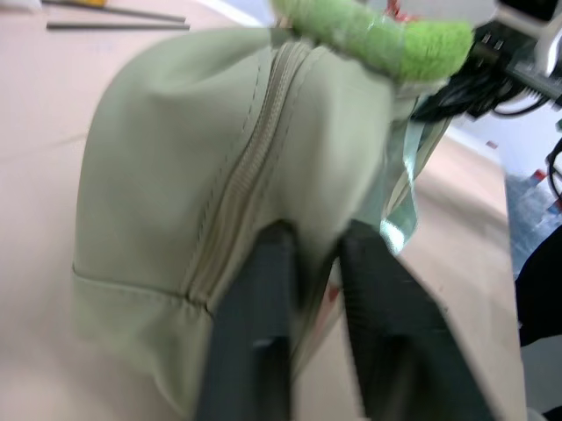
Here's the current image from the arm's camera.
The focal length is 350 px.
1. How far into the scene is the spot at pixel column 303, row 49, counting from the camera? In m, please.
0.10 m
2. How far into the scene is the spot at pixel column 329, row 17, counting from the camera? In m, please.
0.11 m
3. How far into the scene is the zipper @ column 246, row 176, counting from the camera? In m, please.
0.10 m
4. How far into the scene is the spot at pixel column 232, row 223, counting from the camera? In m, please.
0.11 m
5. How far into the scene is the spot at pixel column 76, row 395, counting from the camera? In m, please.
0.14 m
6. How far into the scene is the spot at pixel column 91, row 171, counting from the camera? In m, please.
0.10 m
